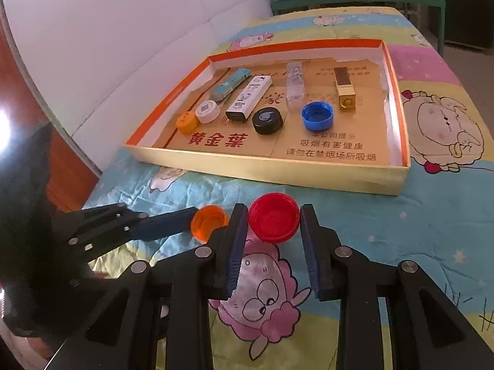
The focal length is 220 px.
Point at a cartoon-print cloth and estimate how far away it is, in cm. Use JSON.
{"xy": [453, 220], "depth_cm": 11.2}
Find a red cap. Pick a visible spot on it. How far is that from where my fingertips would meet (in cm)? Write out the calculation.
Where the fingertips would meet: at (277, 213), depth ≈ 12.9 cm
Red cap: at (274, 213), depth ≈ 13.0 cm
Forward = object depth − fingertip depth = 13.0 − 12.9 = 0.1 cm
Right of the fingertips ≈ -0.2 cm
Down from the fingertips ≈ 0.0 cm
Distance = √(forward² + right² + down²) = √(0.1² + (-0.2)² + 0.0²) = 0.2 cm
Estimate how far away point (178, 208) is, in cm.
18.3
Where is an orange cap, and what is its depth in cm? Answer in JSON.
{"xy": [211, 217], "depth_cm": 15.7}
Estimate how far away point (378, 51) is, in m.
0.259
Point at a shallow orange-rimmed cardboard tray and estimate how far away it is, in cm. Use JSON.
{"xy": [363, 154], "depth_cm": 17.2}
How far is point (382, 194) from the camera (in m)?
0.144
